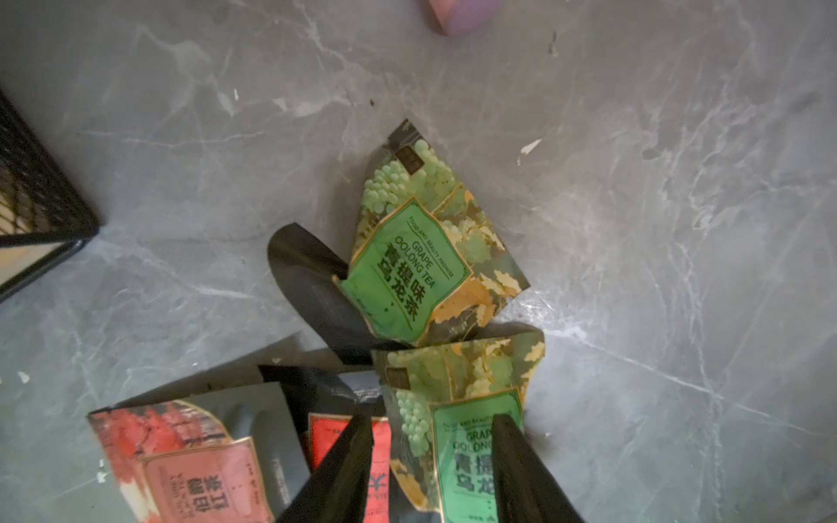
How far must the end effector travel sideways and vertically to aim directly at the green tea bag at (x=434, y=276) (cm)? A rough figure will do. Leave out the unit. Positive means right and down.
(0, -4)
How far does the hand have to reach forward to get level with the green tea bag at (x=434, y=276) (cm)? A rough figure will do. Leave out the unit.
3
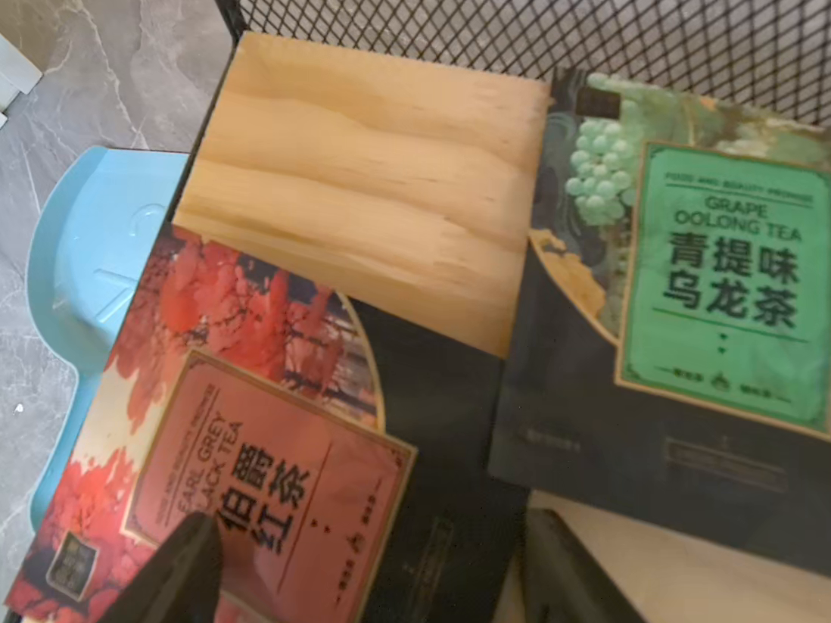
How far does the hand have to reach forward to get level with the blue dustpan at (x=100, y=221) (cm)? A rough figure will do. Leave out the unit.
21
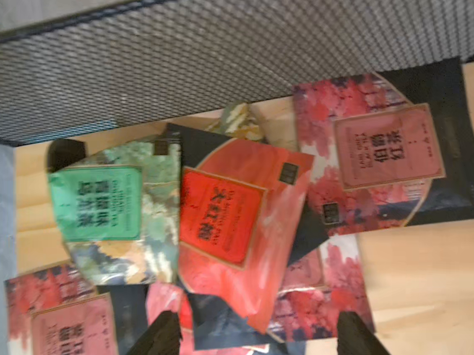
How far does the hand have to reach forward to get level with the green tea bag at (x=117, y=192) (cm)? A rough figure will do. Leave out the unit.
6
